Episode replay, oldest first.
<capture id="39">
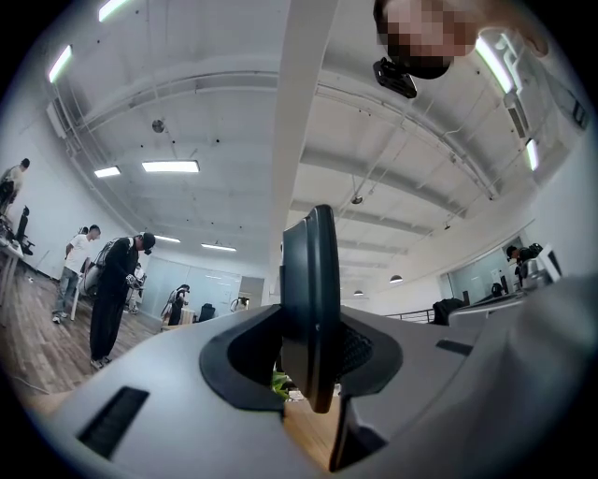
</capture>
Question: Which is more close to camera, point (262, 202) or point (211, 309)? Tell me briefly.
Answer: Going with point (262, 202).

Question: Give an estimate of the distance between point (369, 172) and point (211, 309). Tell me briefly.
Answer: 20.9 feet

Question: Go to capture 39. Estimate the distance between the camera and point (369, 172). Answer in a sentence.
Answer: That's 6.8 feet.

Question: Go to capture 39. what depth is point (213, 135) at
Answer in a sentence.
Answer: The depth is 6.8 feet.

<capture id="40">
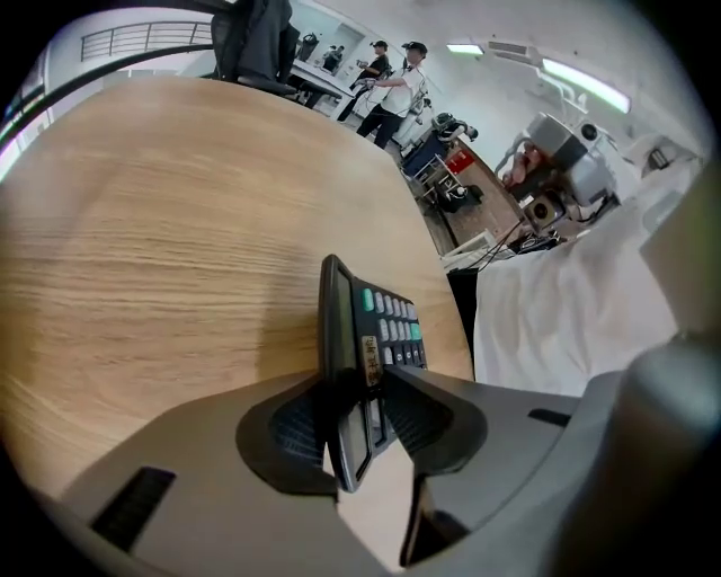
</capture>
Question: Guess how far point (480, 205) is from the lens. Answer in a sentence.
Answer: That's 8.9 feet.

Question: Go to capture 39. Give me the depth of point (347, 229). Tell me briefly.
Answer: About 15.2 feet from the camera.

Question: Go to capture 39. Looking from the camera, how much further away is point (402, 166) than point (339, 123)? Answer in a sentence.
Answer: Point (402, 166) sits 1.6 feet further back.

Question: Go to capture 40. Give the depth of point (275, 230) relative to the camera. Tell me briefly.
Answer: 0.5 feet.

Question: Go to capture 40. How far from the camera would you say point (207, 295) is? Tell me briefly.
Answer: About 0.3 feet.

